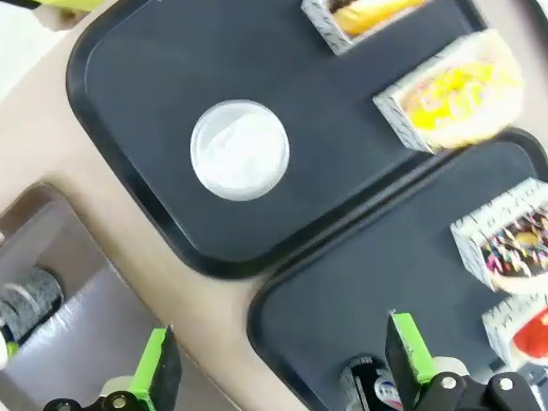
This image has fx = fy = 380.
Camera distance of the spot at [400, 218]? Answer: 33.1 centimetres or so.
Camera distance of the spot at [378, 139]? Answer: 31.3 centimetres or so.
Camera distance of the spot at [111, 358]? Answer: 35.6 centimetres or so.
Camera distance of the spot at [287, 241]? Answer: 33.2 centimetres or so.
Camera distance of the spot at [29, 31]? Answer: 99.2 centimetres or so.
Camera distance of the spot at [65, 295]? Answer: 33.8 centimetres or so.
